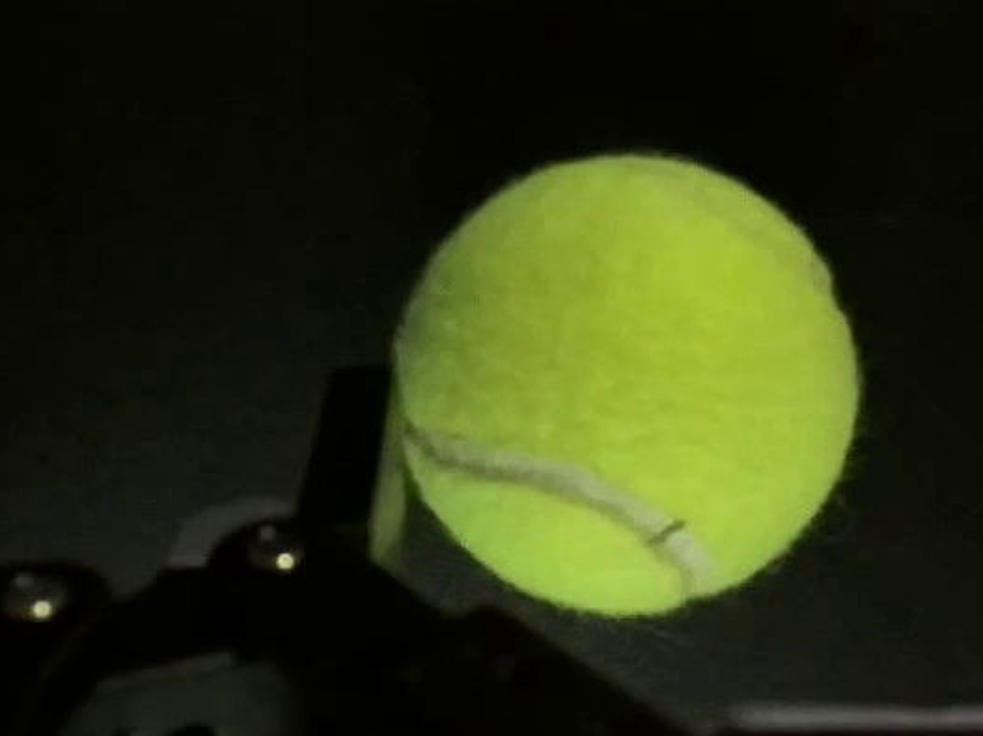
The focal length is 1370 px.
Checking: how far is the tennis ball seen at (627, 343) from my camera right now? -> Around 7.0 inches.
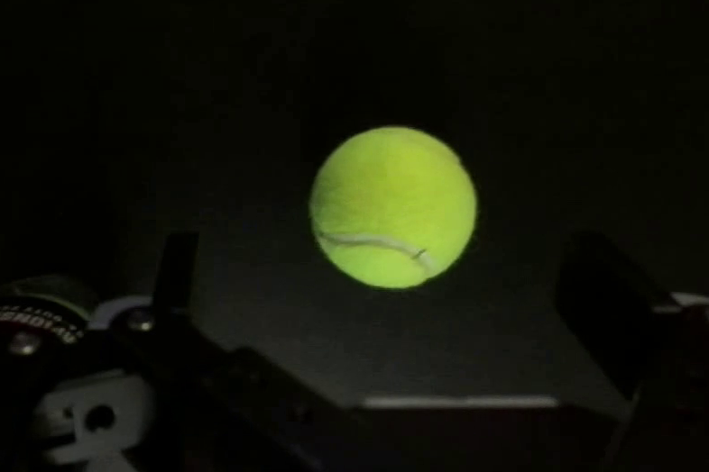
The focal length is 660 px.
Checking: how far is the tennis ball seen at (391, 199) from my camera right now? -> Around 9.9 inches.
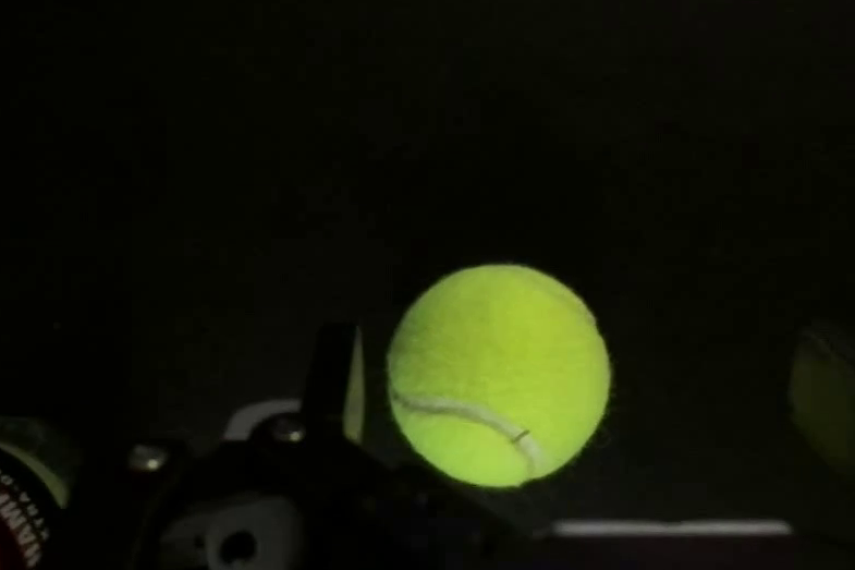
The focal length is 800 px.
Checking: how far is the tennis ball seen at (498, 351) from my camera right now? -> Around 8.7 inches.
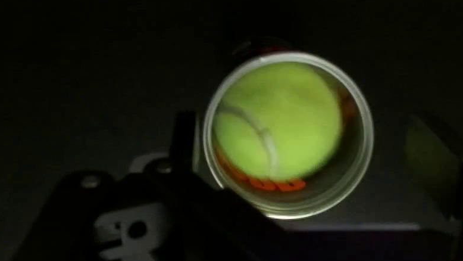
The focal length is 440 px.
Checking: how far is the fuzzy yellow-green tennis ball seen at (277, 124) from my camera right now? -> Around 7.9 inches.
